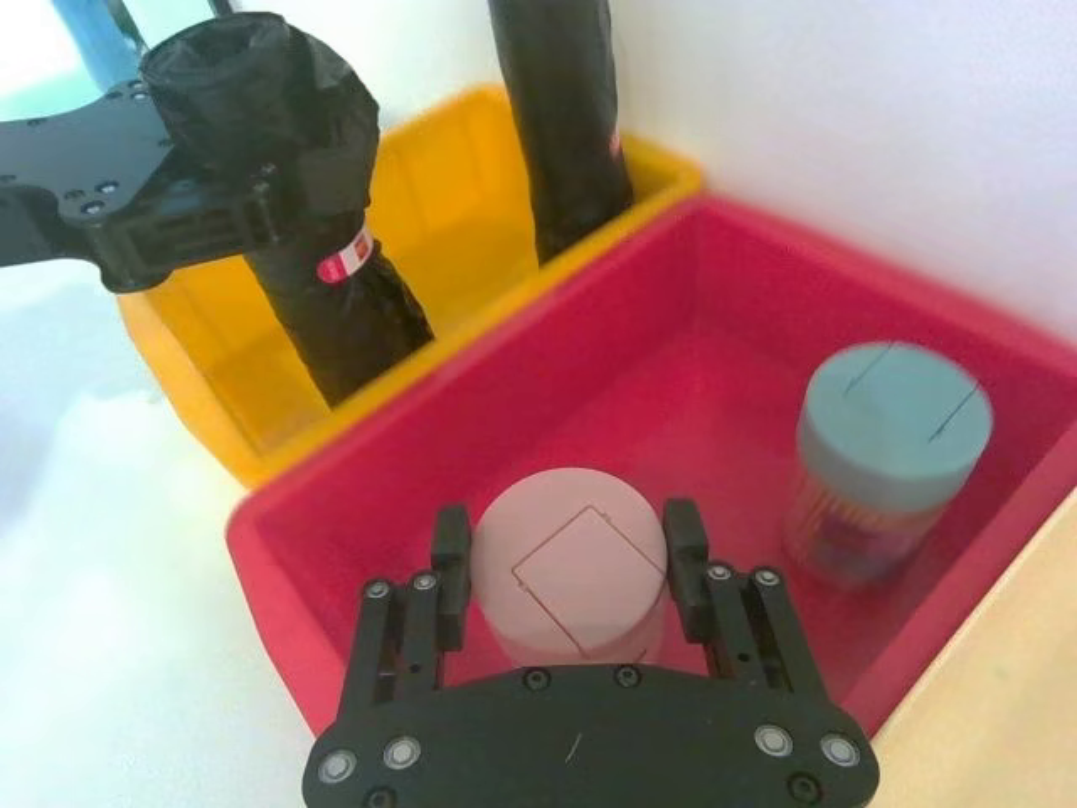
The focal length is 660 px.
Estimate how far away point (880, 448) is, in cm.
18.3
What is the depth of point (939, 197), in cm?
24.2
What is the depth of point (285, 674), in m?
0.181
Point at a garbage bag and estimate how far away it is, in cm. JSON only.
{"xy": [556, 42], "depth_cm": 24.3}
